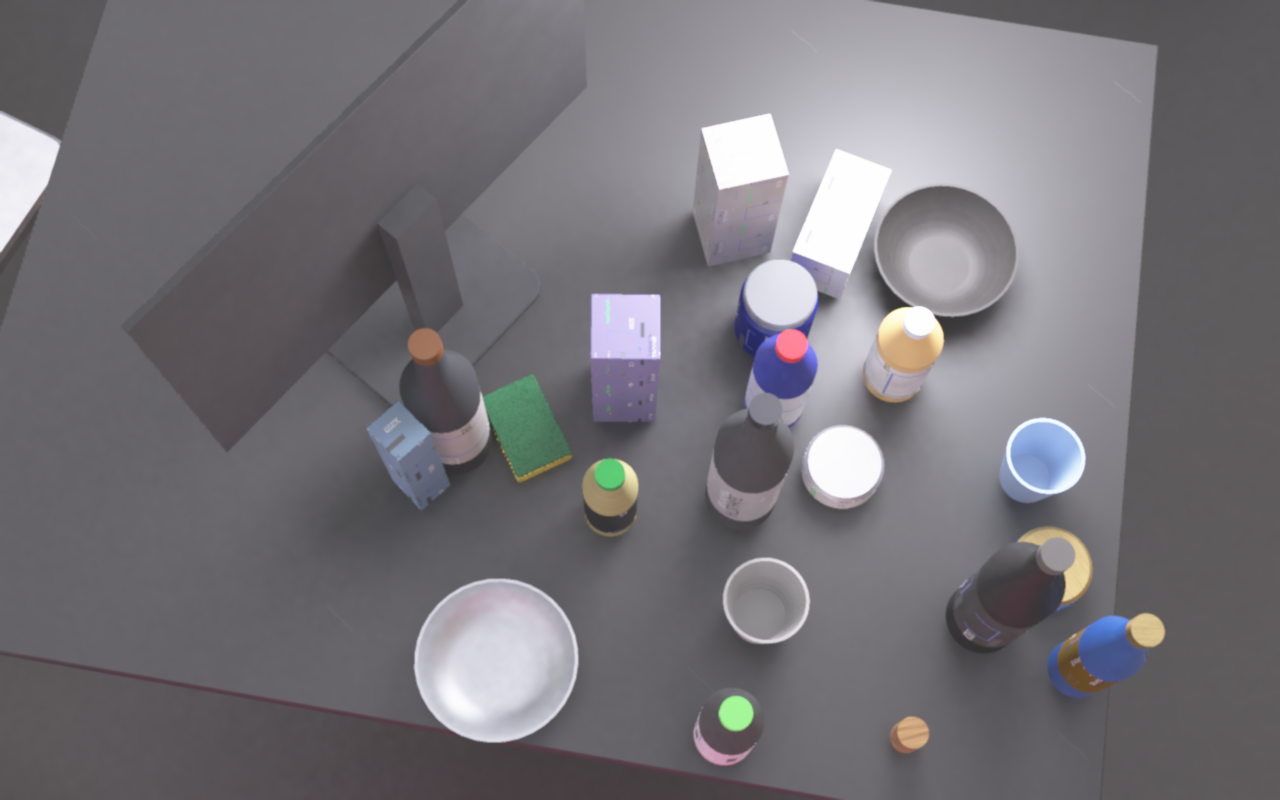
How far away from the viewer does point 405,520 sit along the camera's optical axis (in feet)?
5.47

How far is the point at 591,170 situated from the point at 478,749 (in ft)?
3.55

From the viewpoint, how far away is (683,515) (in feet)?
5.49

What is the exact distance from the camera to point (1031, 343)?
174.0cm

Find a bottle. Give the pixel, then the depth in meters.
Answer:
(784, 373), 1.561 meters

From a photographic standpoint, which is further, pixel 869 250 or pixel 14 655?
pixel 869 250

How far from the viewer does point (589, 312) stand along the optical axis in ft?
5.72

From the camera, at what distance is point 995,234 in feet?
5.75

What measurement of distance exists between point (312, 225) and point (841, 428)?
613mm

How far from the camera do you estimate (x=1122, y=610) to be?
8.407 feet

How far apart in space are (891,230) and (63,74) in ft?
5.80

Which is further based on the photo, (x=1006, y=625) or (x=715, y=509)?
(x=715, y=509)

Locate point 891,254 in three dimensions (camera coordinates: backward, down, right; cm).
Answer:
(-175.5, -16.3, 28.2)

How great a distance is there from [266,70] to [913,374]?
32.80 inches

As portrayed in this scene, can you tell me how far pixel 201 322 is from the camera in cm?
131.7

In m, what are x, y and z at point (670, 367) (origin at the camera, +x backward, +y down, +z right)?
(-1.725, -0.036, 0.034)

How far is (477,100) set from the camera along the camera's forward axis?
4.830 feet
